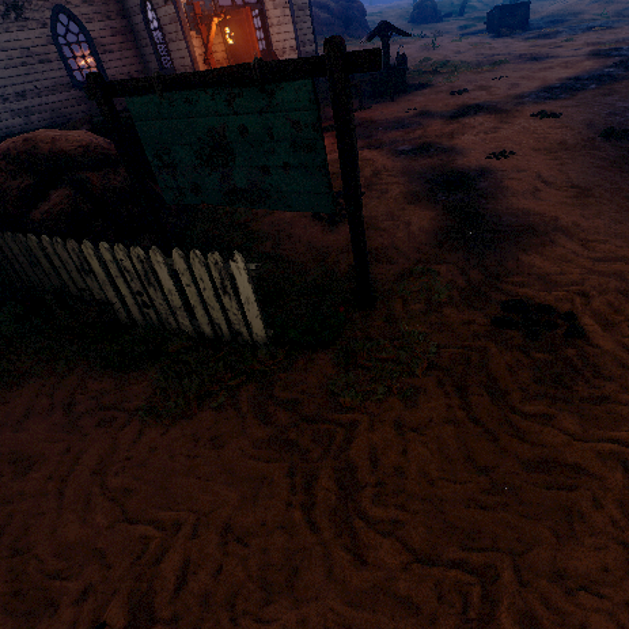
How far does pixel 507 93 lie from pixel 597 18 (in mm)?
28140

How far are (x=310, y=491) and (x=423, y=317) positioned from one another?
7.18 ft

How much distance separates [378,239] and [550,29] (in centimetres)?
3450

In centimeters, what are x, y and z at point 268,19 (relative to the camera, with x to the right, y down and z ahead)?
(-138, -953, 1534)

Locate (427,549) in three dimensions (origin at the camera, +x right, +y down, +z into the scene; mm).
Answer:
(663, 1375, 2371)

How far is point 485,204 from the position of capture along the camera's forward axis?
6.53 meters

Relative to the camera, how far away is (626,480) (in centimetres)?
244

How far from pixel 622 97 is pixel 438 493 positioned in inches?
511

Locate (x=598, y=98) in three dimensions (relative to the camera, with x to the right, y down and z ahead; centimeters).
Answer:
(755, -567, 1134)

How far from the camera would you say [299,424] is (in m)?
3.39

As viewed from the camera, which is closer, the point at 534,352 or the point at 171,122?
the point at 534,352

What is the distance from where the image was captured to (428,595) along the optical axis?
214cm

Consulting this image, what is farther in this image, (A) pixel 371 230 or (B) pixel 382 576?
(A) pixel 371 230

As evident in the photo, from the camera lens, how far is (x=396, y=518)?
2.57 meters

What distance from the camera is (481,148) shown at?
29.3 ft

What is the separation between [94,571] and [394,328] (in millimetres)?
3051

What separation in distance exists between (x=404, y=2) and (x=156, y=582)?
288 feet

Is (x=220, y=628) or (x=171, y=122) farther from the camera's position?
(x=171, y=122)

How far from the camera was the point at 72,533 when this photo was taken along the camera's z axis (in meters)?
2.98

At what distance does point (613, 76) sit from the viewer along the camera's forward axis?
13615 mm

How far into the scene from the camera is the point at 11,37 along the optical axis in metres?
15.0

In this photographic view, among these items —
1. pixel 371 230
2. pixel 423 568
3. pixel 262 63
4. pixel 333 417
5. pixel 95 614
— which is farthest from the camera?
pixel 371 230

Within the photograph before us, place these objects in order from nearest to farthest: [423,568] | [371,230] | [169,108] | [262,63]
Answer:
[423,568] → [262,63] → [169,108] → [371,230]
